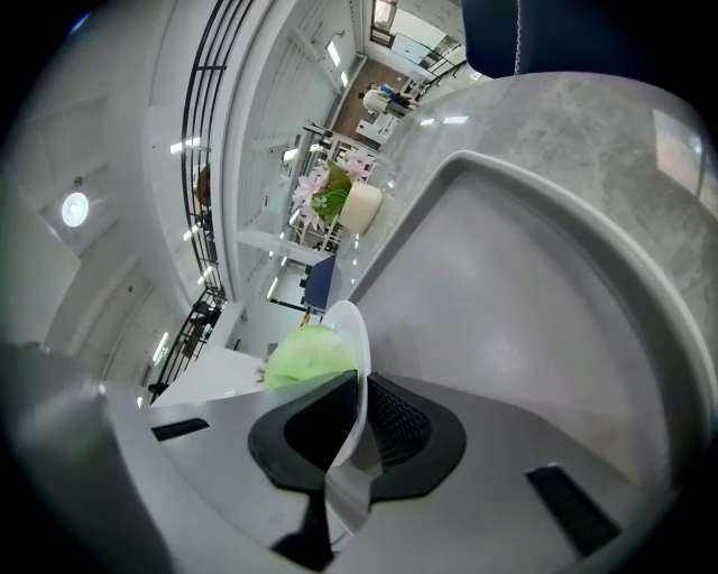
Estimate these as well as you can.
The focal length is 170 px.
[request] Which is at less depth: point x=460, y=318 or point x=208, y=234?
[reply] point x=460, y=318
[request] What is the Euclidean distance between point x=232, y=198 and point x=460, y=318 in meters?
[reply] 3.24
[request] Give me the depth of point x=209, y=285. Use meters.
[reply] 3.96
